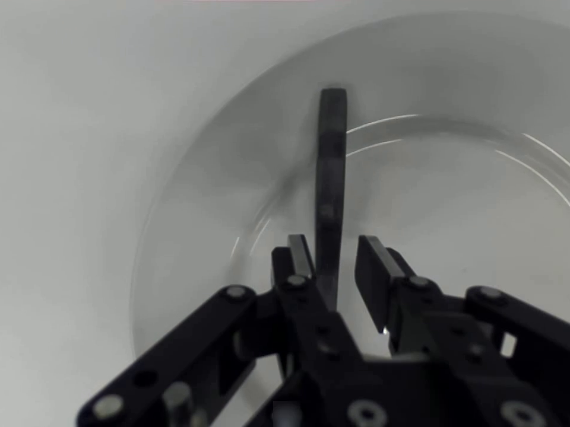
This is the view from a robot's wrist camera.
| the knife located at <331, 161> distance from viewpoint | 168 mm |
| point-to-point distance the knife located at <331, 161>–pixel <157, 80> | 88 mm |
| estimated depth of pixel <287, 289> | 121 mm |
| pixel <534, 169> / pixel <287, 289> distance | 137 mm |
